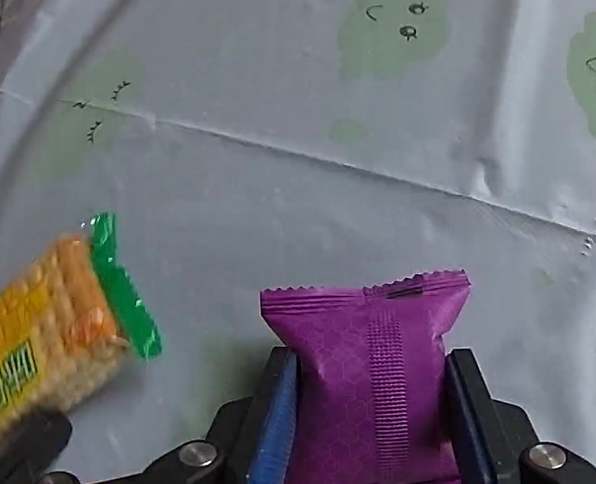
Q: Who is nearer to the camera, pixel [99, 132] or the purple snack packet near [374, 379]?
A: The purple snack packet near [374, 379]
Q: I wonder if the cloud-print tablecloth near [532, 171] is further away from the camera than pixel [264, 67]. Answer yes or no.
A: No
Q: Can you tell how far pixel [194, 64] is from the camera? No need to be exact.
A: Around 19 centimetres
